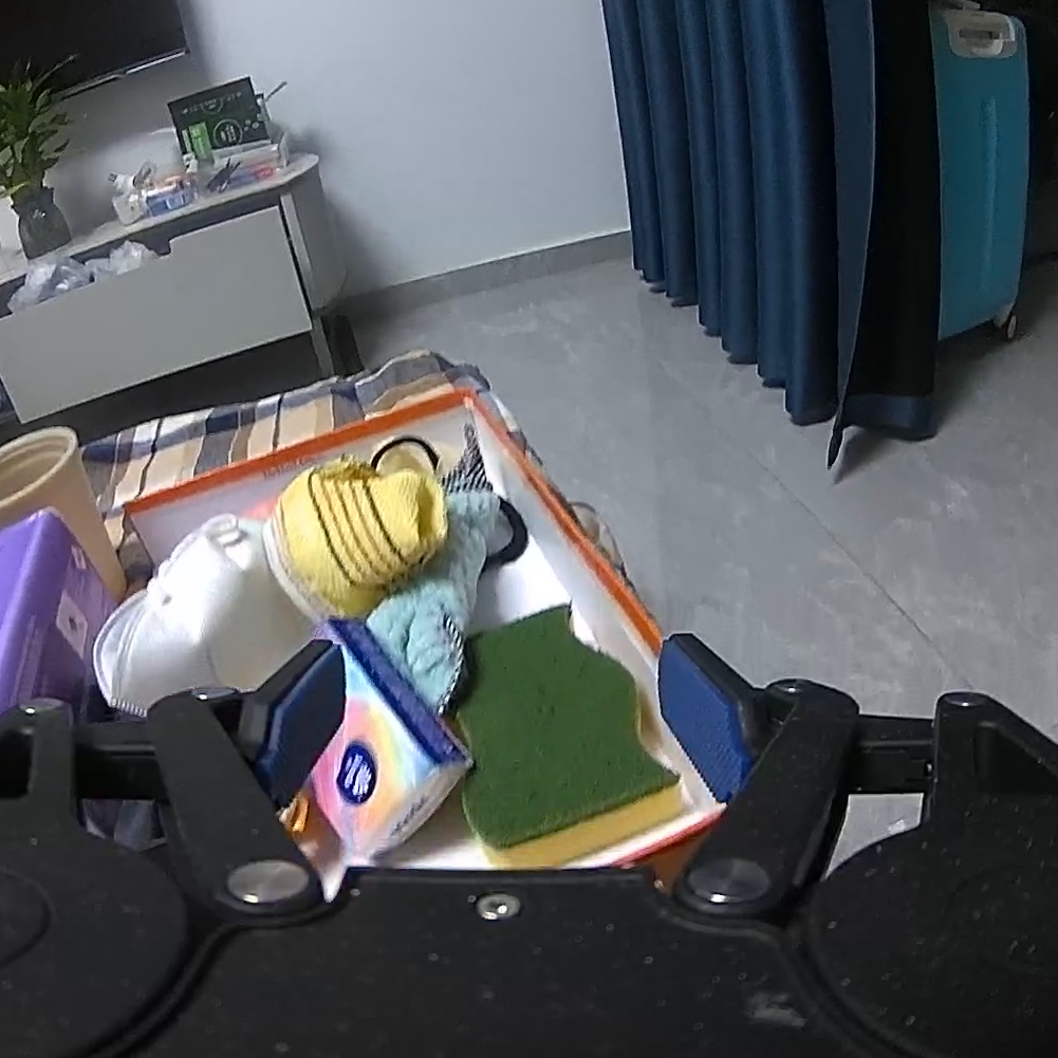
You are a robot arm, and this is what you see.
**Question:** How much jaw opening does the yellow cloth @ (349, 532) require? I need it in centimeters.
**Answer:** approx. 7.4 cm

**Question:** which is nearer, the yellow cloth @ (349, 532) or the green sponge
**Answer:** the green sponge

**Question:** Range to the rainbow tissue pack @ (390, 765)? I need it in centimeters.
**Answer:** approx. 24.1 cm

